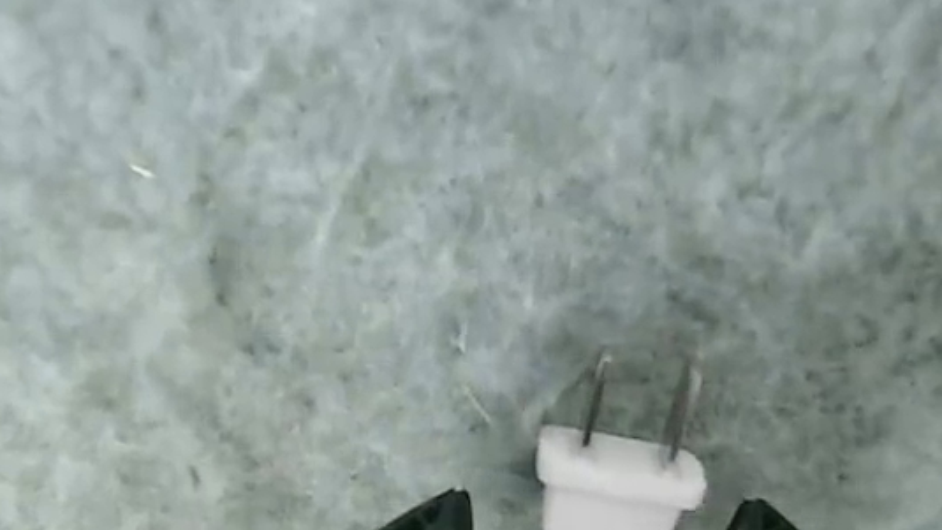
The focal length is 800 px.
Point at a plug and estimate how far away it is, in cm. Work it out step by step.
Position in the image: (618, 492)
Edges: (543, 512), (691, 509)
Size in the image = sqrt((691 - 543)**2 + (512 - 509)**2) = 148 px
Physical size ~ 2.4 cm
Distance = focal length * physical size / size in the image = 800 * 2.4 / 148 = 13.0 cm
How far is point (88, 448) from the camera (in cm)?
13.0
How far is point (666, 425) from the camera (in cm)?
13.1
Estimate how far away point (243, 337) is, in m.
0.122
